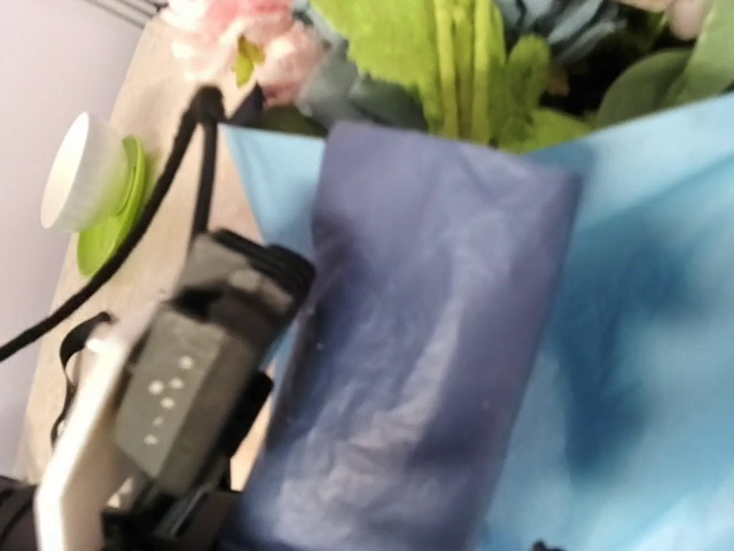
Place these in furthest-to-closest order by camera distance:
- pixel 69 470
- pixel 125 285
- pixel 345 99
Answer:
pixel 125 285 > pixel 345 99 > pixel 69 470

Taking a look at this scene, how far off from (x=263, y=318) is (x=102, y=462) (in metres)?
0.05

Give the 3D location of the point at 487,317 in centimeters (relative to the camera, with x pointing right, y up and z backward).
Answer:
(2.4, -0.8, -10.8)

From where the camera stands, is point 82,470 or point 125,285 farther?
point 125,285

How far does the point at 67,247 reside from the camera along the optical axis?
740 mm

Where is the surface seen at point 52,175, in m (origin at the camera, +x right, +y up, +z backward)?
(-0.324, 0.106, -0.565)

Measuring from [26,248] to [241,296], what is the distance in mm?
733

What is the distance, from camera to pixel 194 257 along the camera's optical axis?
0.11 metres

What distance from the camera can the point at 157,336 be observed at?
10.2 cm

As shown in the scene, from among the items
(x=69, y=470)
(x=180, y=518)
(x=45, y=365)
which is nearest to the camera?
(x=69, y=470)

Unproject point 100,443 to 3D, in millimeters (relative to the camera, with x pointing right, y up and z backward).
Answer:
(-54, -34, -112)

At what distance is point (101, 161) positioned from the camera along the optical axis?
1.642ft

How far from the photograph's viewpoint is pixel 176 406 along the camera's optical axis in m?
0.10

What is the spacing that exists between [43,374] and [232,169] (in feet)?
1.40

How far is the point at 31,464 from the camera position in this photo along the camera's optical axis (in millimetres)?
610

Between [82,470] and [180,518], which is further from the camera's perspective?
[180,518]

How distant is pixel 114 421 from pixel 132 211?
438 millimetres

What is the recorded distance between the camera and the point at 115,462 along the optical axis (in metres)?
0.12

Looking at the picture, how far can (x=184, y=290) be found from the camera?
0.10m

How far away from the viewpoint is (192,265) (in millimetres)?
105

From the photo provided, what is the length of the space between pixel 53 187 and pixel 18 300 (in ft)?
0.74

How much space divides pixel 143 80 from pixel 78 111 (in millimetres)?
155
